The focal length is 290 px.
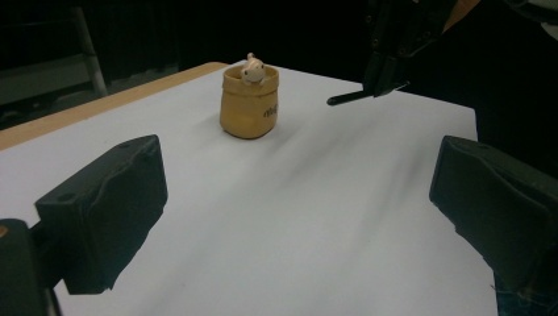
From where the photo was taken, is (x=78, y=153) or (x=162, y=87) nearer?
(x=78, y=153)

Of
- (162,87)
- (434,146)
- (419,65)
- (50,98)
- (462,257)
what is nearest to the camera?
(462,257)

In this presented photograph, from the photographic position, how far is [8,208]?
0.258 m

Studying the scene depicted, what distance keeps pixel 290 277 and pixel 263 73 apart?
0.228m

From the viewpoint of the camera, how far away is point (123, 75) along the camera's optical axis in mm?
2314

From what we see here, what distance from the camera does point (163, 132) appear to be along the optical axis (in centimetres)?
38.9

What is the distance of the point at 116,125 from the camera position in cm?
39.7

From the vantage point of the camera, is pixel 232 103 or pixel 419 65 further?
pixel 419 65

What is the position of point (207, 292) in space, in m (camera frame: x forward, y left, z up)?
(0.203, 0.051, -0.096)

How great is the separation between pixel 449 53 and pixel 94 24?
2.273m

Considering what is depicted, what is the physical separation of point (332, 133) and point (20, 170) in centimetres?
37.3

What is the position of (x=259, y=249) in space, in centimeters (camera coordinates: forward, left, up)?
(23.7, 1.6, -7.6)

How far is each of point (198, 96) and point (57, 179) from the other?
261mm

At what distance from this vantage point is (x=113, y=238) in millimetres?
67

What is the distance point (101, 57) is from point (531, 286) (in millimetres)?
2615

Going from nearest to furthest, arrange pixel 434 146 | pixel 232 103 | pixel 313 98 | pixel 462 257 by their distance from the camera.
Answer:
pixel 462 257 → pixel 232 103 → pixel 434 146 → pixel 313 98

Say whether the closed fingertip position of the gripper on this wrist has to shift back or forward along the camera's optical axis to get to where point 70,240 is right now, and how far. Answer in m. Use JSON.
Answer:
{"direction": "back", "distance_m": 0.053}

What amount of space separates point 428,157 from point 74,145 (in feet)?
1.468

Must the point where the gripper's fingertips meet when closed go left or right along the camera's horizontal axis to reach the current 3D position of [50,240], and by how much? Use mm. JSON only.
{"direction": "left", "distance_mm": 57}

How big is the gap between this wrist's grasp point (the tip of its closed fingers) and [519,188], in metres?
0.065

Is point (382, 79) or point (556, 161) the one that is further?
point (556, 161)

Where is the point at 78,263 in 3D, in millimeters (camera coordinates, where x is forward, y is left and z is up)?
(61, 43, -23)

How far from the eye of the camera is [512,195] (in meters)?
0.068

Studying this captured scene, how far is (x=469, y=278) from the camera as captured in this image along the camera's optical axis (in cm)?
22.2

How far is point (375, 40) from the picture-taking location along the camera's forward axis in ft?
0.860

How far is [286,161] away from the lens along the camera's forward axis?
0.347 m

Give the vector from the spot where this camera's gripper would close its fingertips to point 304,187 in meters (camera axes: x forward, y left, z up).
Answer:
(0.196, -0.018, -0.030)
